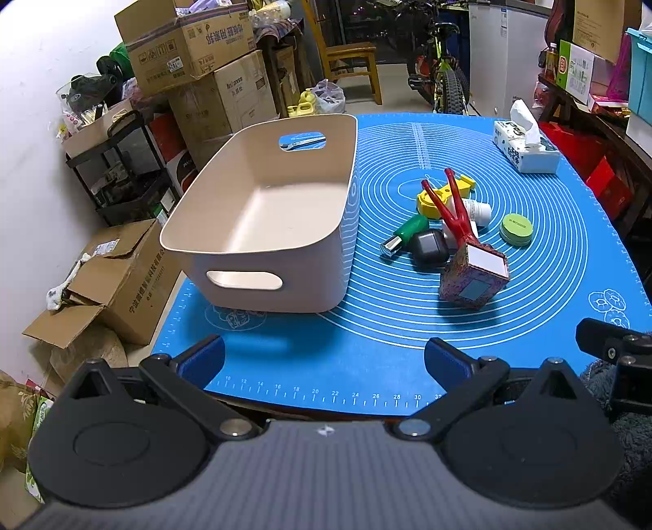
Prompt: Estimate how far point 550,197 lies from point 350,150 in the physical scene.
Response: approximately 0.353 m

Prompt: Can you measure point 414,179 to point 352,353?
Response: approximately 0.319 m

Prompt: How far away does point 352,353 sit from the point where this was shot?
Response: approximately 0.301 m

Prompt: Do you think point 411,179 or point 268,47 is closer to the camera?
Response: point 411,179

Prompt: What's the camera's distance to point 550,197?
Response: approximately 0.405 m

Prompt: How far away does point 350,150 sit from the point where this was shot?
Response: approximately 0.458 m

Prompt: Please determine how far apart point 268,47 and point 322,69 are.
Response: approximately 0.810 m

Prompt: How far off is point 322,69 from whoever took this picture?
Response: approximately 1.769 m

